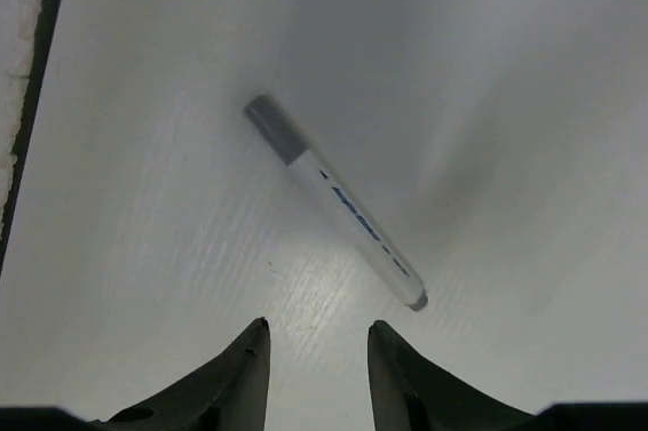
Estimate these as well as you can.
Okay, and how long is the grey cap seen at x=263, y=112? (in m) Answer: 0.030 m
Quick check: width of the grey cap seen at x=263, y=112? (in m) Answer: 0.013 m
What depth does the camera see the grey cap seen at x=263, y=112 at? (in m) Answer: 0.191 m
